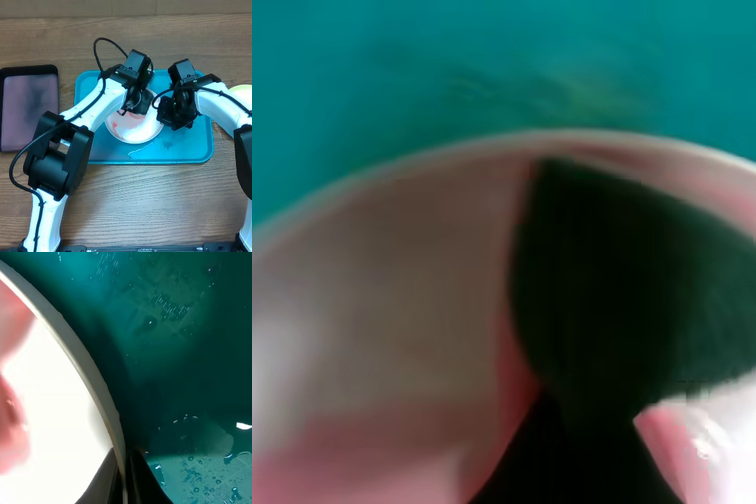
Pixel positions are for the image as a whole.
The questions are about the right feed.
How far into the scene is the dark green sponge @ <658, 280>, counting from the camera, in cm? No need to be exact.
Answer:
About 10 cm from the camera.
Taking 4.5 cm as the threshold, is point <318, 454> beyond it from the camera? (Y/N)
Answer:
Y
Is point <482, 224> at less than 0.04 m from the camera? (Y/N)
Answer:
N
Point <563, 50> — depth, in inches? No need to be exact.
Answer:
Estimated at 4 in.
